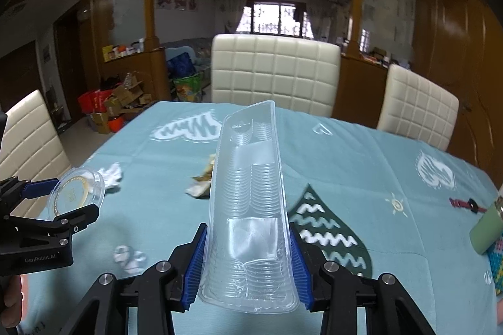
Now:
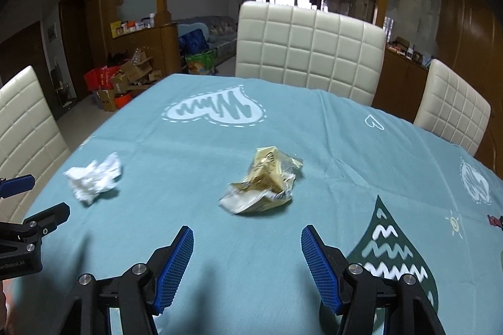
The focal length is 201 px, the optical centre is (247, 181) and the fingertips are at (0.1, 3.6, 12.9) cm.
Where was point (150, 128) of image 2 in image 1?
[141, 146]
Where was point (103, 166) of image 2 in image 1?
[109, 171]
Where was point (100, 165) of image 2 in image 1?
[106, 171]
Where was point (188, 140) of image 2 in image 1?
[169, 153]
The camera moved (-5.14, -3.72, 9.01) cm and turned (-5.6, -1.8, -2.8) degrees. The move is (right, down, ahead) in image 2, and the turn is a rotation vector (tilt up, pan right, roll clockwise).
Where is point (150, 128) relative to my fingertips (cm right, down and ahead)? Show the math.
In image 1: (141, 146)
Lens distortion: too large to triangulate
Depth ≈ 27.3 cm
Right of the camera ≈ -14.8 cm
Down from the camera ≈ -8.1 cm
From the fingertips = (right, down, depth) - fingertips = (-14.8, -8.1, 27.3) - (0.1, 3.6, 12.9) = (-14.9, -11.7, 14.4) cm
Between the fingers? no
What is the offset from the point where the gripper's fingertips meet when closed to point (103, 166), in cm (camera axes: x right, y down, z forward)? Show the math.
In image 1: (109, 171)
Lens distortion: large, but it mostly cancels out here
Without the rotation = (109, 171) rotated by (5.6, 1.8, 2.8) degrees = (118, 145)
Parallax in y = 145 - 166 = -21 px
Pixels from centre = 145 - 181 = -36 px
Depth = (focal length · move down - pixels from centre · move ahead) / parallax = (201 · (-3.72) - (-36) · 9.01) / (-21) = (-747.72 - (-324.36)) / (-21) = -423.36 / (-21) = 20.2 cm
Right of the camera ≈ -17.8 cm
Down from the camera ≈ -1.9 cm
From the fingertips = (right, down, depth) - fingertips = (-17.8, -1.9, 20.2) - (0.1, 3.6, 12.9) = (-17.9, -5.5, 7.3) cm
Between the fingers? no
